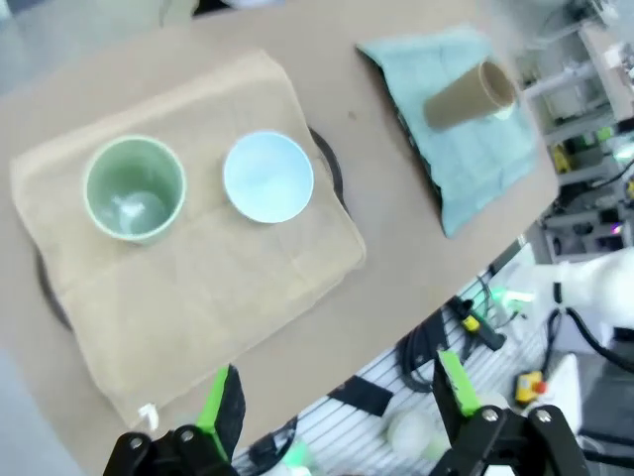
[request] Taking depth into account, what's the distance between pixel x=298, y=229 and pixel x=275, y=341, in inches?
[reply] 6.1 inches.
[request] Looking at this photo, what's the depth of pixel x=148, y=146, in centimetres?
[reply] 27.5 centimetres.
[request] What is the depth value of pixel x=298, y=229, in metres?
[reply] 0.487 metres.
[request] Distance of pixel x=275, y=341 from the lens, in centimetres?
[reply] 47.2 centimetres.
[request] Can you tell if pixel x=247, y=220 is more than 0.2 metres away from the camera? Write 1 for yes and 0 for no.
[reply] 1
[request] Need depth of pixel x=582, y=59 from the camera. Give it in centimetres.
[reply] 324.0 centimetres.
